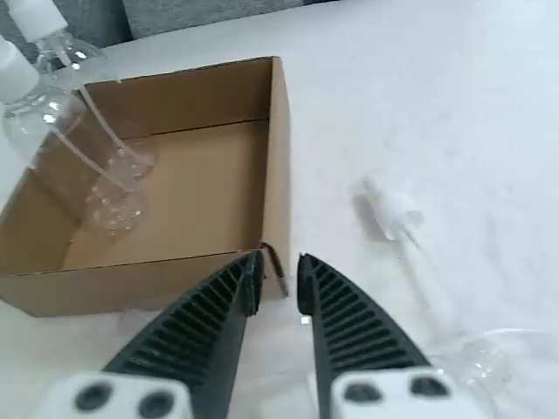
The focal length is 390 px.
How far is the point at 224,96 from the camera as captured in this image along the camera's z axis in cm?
32.2

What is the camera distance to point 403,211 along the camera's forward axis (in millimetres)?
243

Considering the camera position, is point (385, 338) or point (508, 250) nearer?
point (385, 338)

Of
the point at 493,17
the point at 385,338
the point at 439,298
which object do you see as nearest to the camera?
the point at 385,338

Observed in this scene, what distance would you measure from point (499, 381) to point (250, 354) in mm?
120

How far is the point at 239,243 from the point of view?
26.5cm

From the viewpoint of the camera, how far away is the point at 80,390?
0.238ft

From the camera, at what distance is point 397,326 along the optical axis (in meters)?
0.095

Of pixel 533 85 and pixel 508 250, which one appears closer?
pixel 508 250

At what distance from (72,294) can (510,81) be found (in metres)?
0.365

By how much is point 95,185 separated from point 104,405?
24.2 centimetres

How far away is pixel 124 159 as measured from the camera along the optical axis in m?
0.304

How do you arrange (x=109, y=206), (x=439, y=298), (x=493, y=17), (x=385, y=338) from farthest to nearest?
(x=493, y=17) > (x=109, y=206) > (x=439, y=298) > (x=385, y=338)

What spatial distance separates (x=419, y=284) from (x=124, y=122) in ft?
0.853

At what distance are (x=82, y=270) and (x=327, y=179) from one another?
0.545 feet

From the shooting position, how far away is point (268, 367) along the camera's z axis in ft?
0.661

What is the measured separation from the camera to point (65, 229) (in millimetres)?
281

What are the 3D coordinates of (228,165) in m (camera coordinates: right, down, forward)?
(-0.047, -0.036, 0.315)

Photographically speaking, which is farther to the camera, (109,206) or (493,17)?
(493,17)

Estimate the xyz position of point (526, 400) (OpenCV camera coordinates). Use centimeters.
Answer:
(10.7, 8.5, 17.6)

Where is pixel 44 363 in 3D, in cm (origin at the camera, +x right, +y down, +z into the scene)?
(-13.6, 8.7, 22.1)

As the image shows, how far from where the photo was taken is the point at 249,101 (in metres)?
0.326

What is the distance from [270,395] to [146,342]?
123mm
